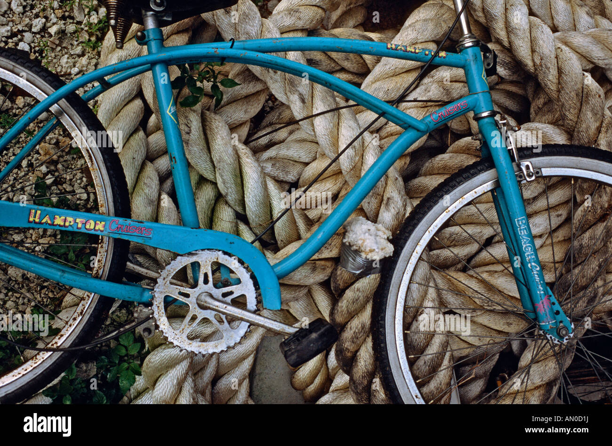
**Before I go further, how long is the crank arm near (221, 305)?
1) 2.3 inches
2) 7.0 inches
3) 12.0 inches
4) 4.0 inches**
3) 12.0 inches

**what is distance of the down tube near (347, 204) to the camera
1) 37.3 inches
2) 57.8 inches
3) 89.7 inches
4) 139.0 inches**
1) 37.3 inches

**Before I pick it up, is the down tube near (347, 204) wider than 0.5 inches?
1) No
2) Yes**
2) Yes

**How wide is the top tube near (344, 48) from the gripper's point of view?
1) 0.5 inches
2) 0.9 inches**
2) 0.9 inches

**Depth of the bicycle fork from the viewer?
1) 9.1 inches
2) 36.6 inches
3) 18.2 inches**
2) 36.6 inches

